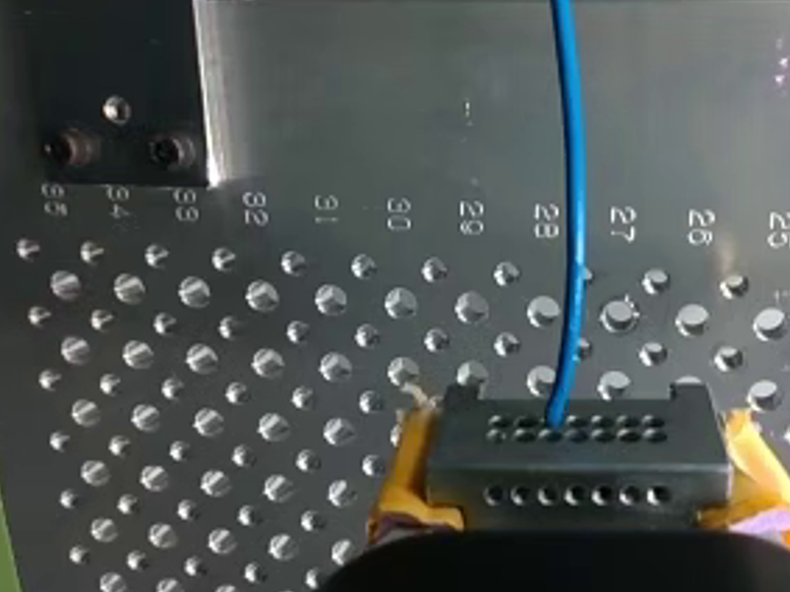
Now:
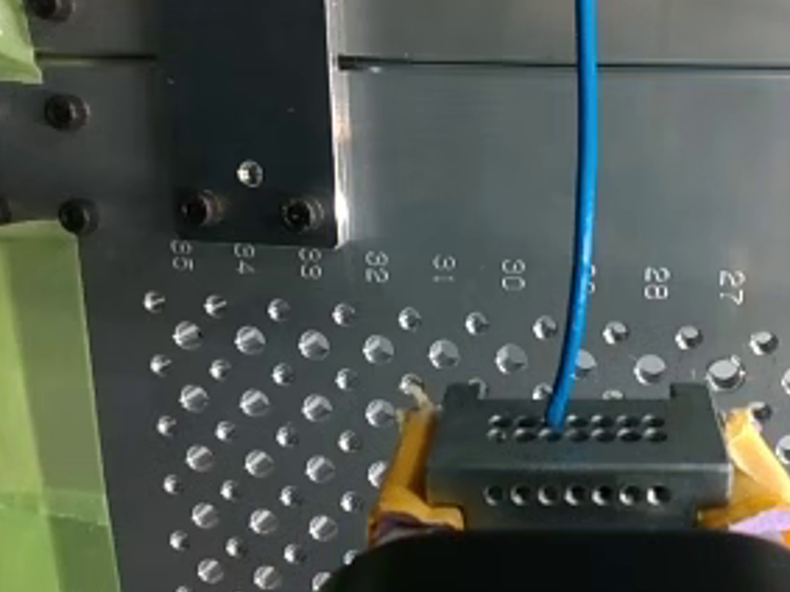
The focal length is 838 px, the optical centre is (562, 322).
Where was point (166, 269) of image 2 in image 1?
[38, 215]
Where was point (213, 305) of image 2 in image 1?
[89, 253]
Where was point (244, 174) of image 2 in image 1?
[111, 111]
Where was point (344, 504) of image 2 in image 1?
[236, 459]
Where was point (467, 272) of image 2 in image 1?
[350, 212]
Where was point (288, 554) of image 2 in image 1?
[187, 513]
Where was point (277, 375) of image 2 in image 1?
[159, 325]
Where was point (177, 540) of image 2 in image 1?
[67, 498]
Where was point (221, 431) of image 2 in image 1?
[107, 385]
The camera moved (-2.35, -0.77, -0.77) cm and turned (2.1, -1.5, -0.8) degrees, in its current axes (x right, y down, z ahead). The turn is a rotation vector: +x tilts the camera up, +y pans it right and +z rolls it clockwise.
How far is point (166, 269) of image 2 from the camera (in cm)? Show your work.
In image 1: (38, 215)
Lens distortion: small
Corrected for the turn = (38, 215) rotated by (-2.1, 1.5, 0.8) degrees = (71, 241)
Parallax in x = 71 - 166 = -95 px
Pixels from centre = 71 - 562 = -491 px
Depth = (focal length * move right - pixels from centre * move ahead) / parallax = (838 * (-2.35) - (-491) * (-0.77)) / (-95) = (-1969.3 - 378.07) / (-95) = -2347.37 / (-95) = 24.7 cm
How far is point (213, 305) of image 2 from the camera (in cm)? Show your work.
In image 1: (89, 253)
Lens distortion: small
Corrected for the turn = (89, 253) rotated by (-2.1, 1.5, 0.8) degrees = (119, 278)
Parallax in x = 119 - 213 = -94 px
Pixels from centre = 119 - 562 = -443 px
Depth = (focal length * move right - pixels from centre * move ahead) / parallax = (838 * (-2.35) - (-443) * (-0.77)) / (-94) = (-1969.3 - 341.11) / (-94) = -2310.41 / (-94) = 24.6 cm
